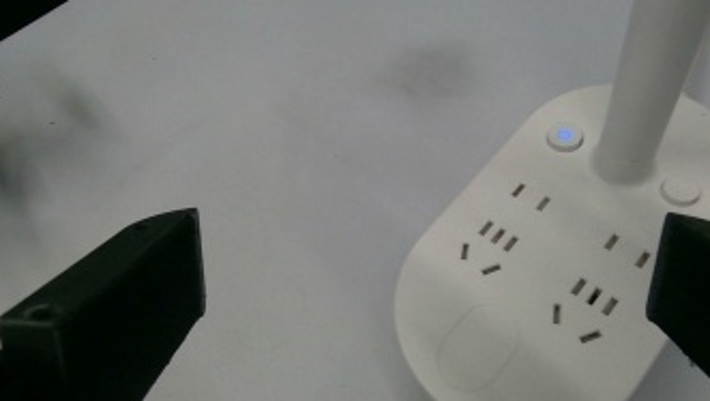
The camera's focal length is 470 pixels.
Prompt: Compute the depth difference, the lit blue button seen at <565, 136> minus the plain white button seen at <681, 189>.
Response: 2.9 centimetres

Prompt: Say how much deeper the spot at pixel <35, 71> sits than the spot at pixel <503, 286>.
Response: 26.1 centimetres

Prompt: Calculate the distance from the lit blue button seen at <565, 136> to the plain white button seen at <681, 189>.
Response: 5.2 centimetres

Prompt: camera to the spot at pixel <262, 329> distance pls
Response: 24.0 centimetres

